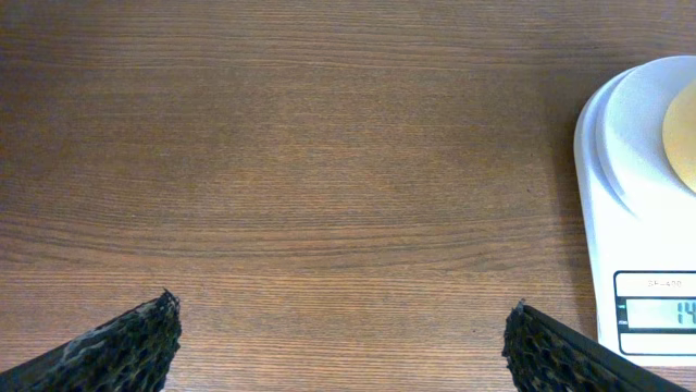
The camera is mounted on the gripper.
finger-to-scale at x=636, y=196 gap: 24.5 cm
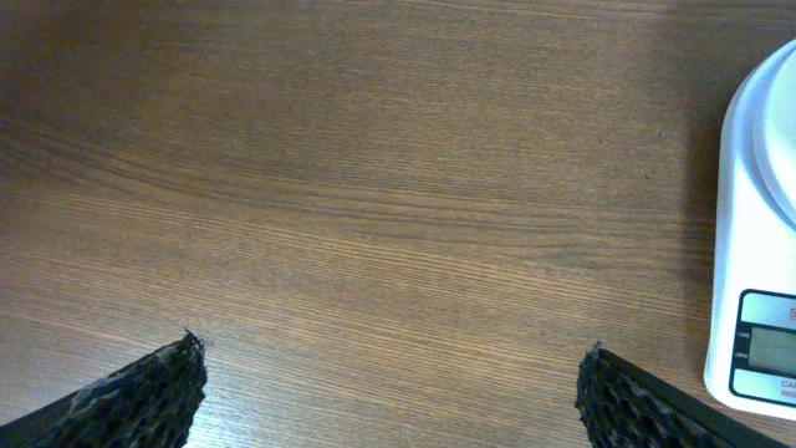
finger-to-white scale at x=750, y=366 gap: 21.6 cm
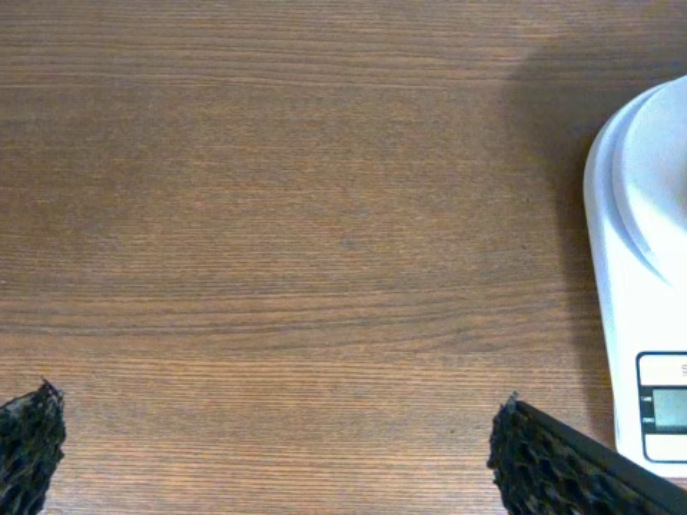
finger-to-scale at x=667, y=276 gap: 25.0 cm
